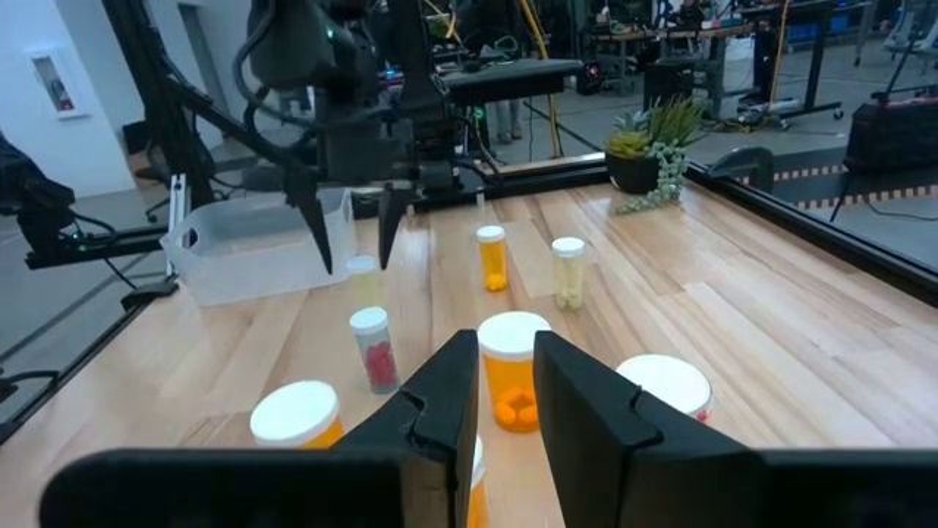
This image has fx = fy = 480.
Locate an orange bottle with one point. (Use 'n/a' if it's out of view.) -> <512, 385>
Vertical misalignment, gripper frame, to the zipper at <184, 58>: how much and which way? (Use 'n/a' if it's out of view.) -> n/a
